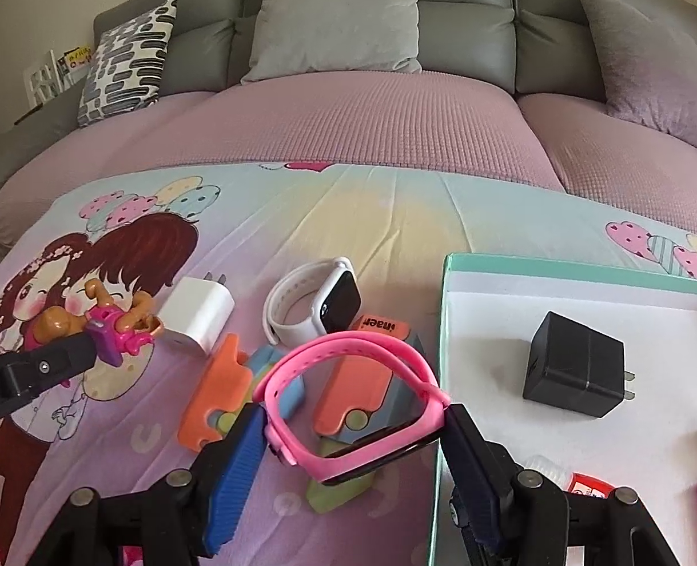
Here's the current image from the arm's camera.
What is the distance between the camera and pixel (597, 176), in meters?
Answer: around 0.369 m
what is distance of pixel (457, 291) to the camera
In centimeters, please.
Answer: around 21.6 cm
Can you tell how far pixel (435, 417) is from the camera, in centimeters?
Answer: around 10.5 cm
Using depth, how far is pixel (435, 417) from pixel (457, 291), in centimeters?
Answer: around 12.5 cm
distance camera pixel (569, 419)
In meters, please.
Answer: around 0.149 m
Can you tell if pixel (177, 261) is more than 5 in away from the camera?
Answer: yes
